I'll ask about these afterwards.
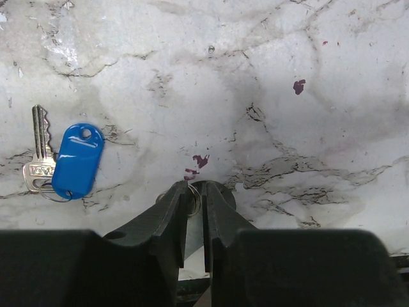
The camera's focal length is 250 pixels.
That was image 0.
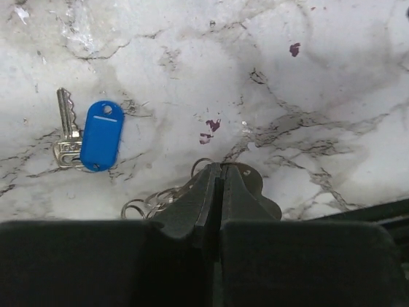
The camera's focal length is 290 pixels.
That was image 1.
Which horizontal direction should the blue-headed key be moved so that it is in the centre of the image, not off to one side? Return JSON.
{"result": "right"}
